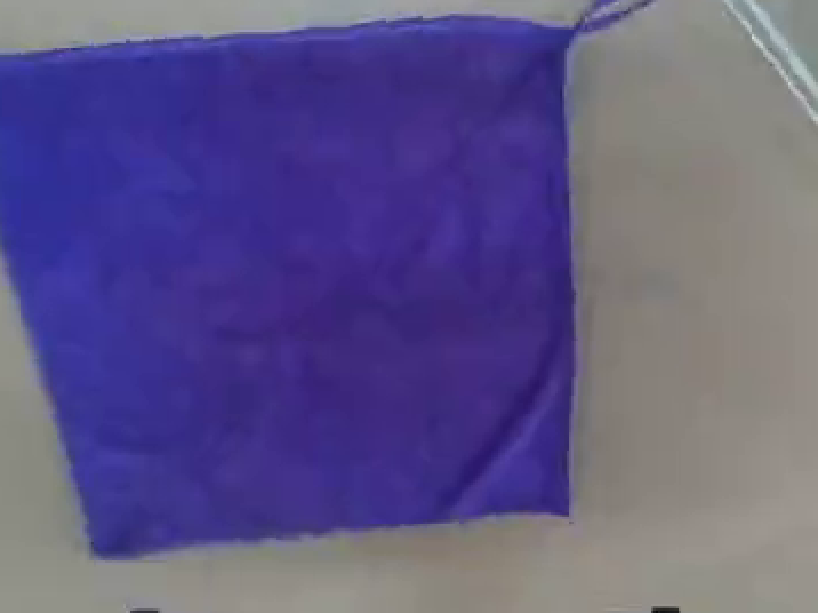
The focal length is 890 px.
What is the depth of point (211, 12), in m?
0.411
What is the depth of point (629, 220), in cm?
46.4
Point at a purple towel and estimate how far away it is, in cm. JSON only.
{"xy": [289, 248], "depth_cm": 45.8}
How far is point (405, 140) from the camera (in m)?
0.439
